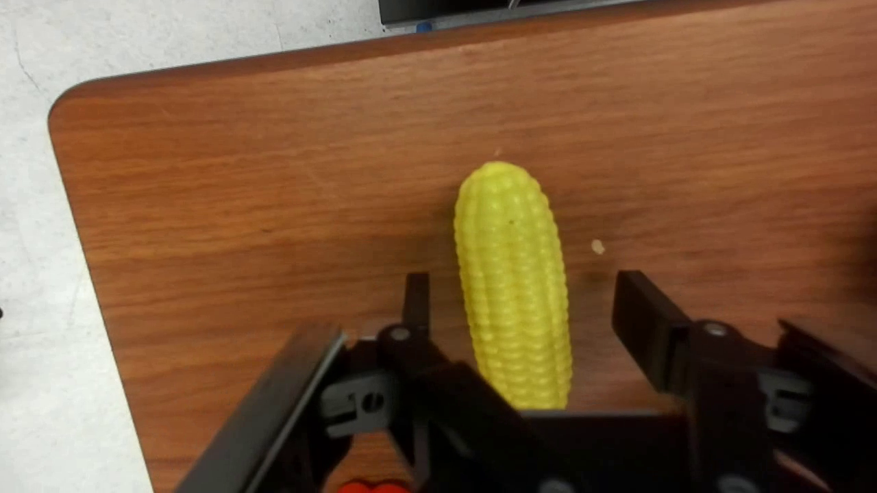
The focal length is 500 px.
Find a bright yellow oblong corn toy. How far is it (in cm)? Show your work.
Location: (514, 274)
Opposite edges: (463, 295), (565, 279)
Size in the image = sqrt((565 - 463)^2 + (295 - 279)^2) = 103 px
True size: about 3.6 cm
Depth = focal length * true size / size in the image = 500 * 3.6 / 103 = 17.5 cm
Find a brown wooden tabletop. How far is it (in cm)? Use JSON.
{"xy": [274, 170], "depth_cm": 18.5}
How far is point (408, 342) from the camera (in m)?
0.121
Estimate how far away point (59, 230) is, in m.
0.995
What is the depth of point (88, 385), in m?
1.081
